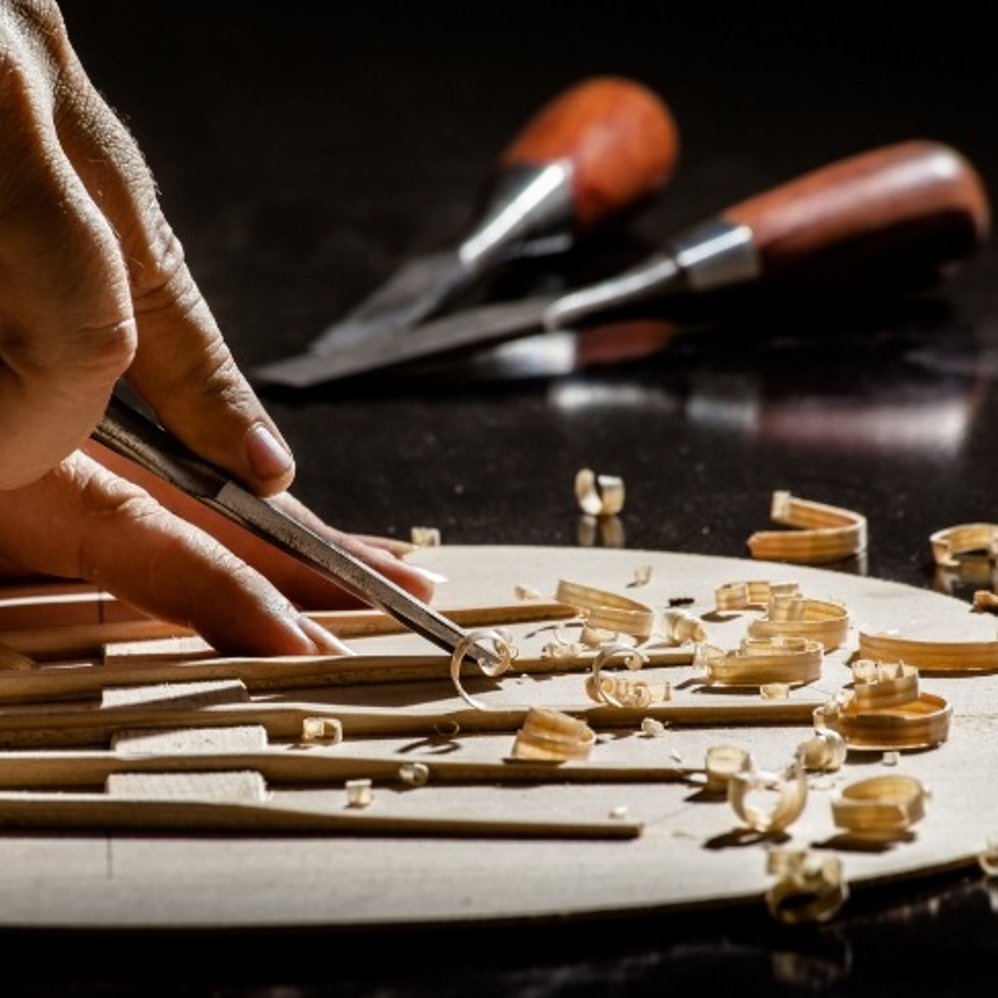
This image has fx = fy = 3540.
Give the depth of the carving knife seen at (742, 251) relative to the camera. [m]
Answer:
1.019 m.
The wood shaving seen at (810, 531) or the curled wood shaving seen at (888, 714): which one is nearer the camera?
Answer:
The curled wood shaving.
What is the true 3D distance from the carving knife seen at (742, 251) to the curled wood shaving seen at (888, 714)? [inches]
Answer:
14.6 in.
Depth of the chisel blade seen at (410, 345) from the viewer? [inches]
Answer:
38.3 in.
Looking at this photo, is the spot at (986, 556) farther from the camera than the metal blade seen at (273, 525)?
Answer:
Yes.
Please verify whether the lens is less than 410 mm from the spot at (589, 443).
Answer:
No.
